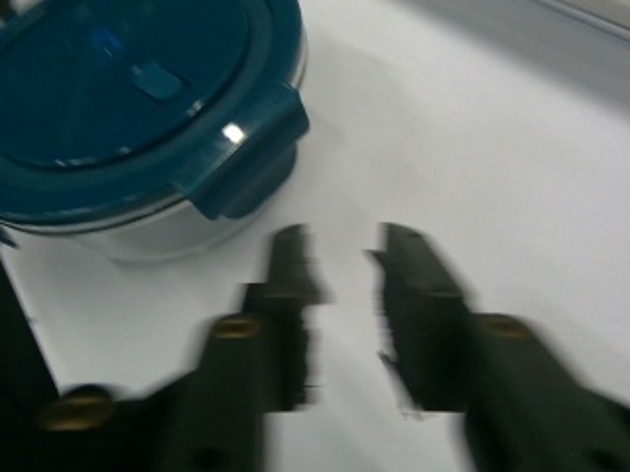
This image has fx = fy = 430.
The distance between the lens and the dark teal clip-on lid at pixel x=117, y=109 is 0.145 m.
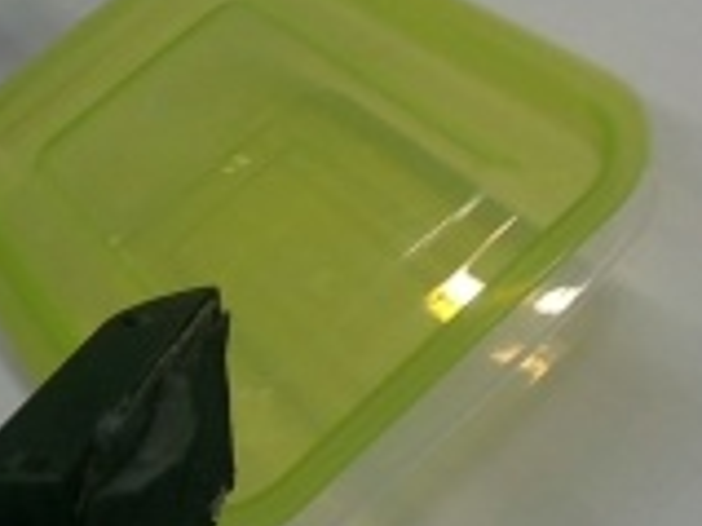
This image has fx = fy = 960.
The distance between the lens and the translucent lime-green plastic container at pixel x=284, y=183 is 0.261 m.
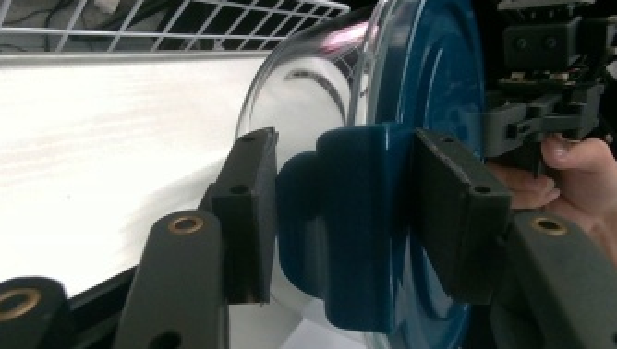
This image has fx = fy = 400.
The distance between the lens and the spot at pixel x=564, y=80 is 0.253 m.
